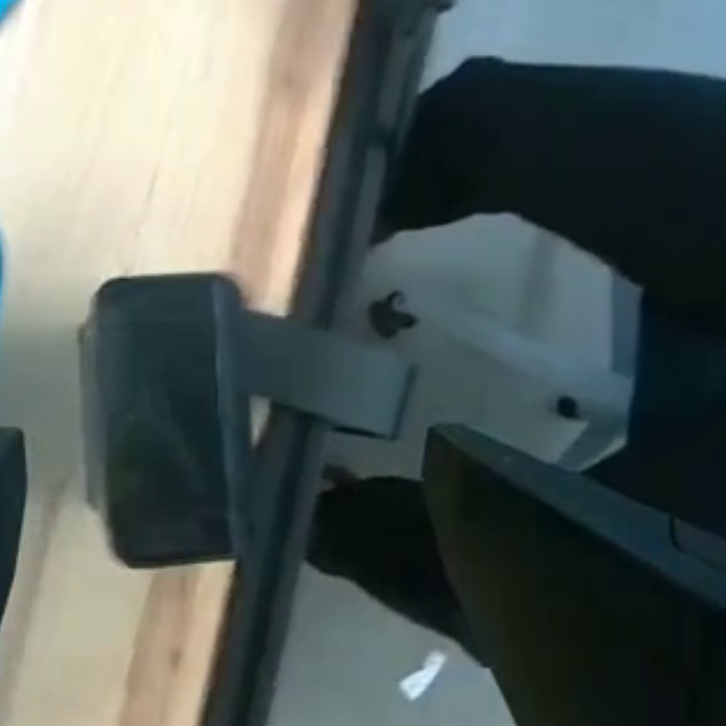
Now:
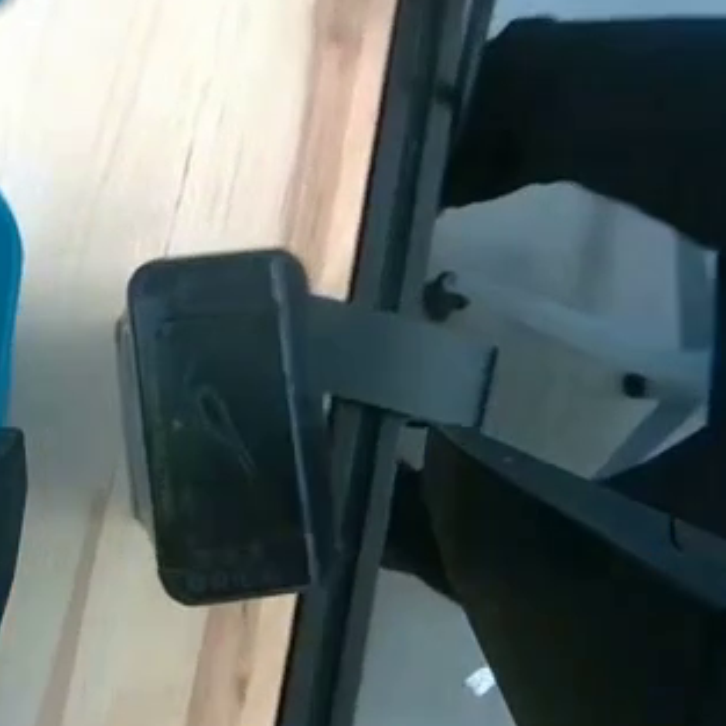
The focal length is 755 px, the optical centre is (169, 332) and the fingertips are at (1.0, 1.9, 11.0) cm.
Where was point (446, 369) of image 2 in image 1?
[369, 383]
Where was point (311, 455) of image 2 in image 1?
[239, 449]
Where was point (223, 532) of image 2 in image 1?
[164, 510]
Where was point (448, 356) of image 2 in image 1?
[372, 371]
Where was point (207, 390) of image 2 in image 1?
[156, 390]
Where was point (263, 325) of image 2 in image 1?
[204, 337]
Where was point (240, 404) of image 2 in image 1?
[182, 403]
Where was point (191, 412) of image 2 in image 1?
[143, 407]
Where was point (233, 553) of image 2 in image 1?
[171, 528]
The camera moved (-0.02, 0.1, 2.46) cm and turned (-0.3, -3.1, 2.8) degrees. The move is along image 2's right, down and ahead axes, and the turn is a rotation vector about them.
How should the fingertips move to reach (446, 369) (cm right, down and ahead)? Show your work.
Same point in image 1: (369, 383)
Lens distortion: small
Without the rotation = (369, 383) rotated by (0.3, 3.1, -2.8) degrees = (416, 369)
Shift in x = 416 - 446 = -30 px
Pixels from centre = 416 - 169 = 247 px
Depth = (focal length * move right - pixels from centre * move ahead) / shift = (755 * (-0.02) - 247 * 2.46) / (-30) = (-15.1 - 607.62) / (-30) = -622.72 / (-30) = 20.8 cm
Right of the camera = (x - centre x) * depth / focal length = (446 - 169) * 20.8 / 755 = 7.6 cm
Down from the camera = (y - centre y) * depth / focal length = (369 - 332) * 20.8 / 755 = 1.0 cm
Offset = (right, down, depth) - fingertips = (7.6, 1.0, 20.8) - (1.0, 1.9, 11.0) = (6.6, -0.9, 9.8) cm
Between the fingers? no
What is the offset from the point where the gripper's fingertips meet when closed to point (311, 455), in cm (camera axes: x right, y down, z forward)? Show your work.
Same point in image 1: (239, 449)
Lens distortion: small
Without the rotation = (239, 449) rotated by (0.3, 3.1, -2.8) degrees = (286, 441)
Shift in x = 286 - 311 = -25 px
Pixels from centre = 286 - 169 = 117 px
Depth = (focal length * move right - pixels from centre * move ahead) / shift = (755 * (-0.02) - 117 * 2.46) / (-25) = (-15.1 - 287.82) / (-25) = -302.92 / (-25) = 12.1 cm
Right of the camera = (x - centre x) * depth / focal length = (311 - 169) * 12.1 / 755 = 2.3 cm
Down from the camera = (y - centre y) * depth / focal length = (455 - 332) * 12.1 / 755 = 2.0 cm
Offset = (right, down, depth) - fingertips = (2.3, 2.0, 12.1) - (1.0, 1.9, 11.0) = (1.3, 0.1, 1.1) cm
Between the fingers? maybe
